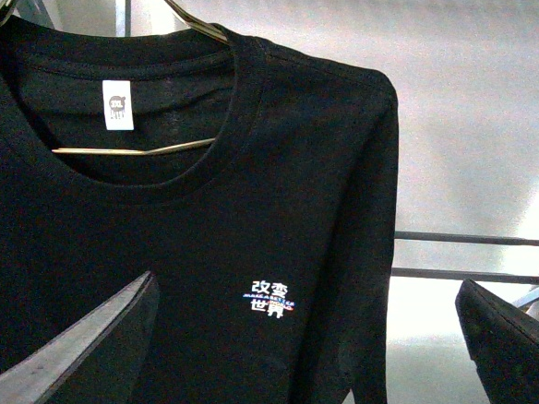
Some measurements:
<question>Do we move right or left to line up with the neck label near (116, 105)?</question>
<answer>Left.</answer>
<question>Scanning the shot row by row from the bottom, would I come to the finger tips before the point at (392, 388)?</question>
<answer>No.</answer>
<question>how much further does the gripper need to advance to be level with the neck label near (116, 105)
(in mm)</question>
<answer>About 186 millimetres.</answer>
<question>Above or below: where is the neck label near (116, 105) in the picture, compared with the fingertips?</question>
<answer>Above.</answer>
